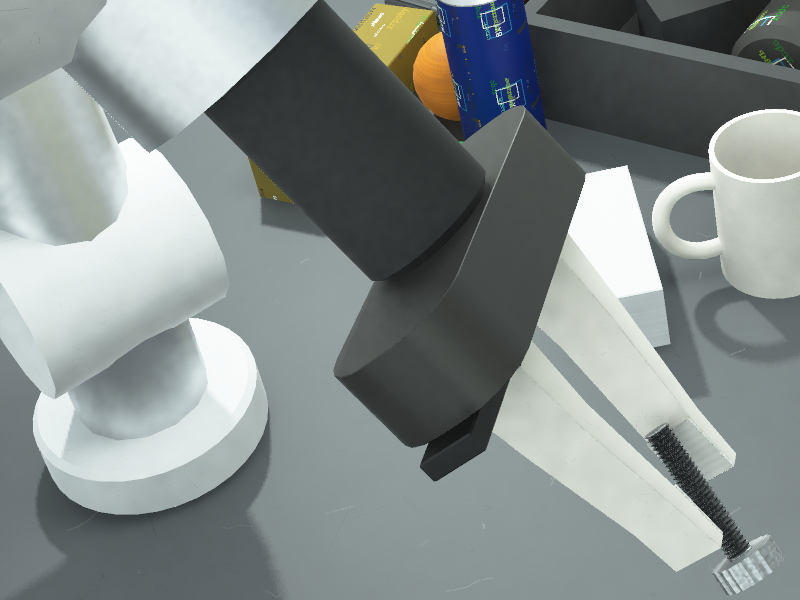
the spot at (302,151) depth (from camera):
45.9cm
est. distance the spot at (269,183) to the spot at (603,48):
23.3cm
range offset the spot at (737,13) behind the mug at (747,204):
17.6cm
